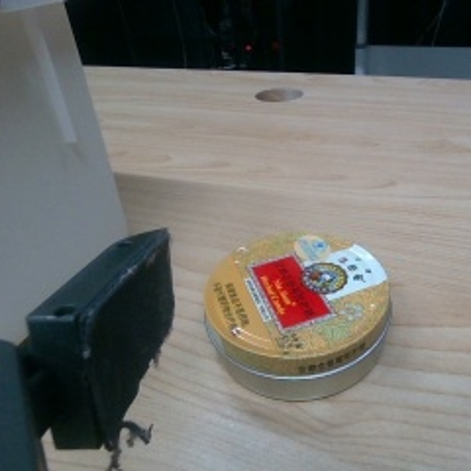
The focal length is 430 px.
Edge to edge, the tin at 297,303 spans 7 centimetres.
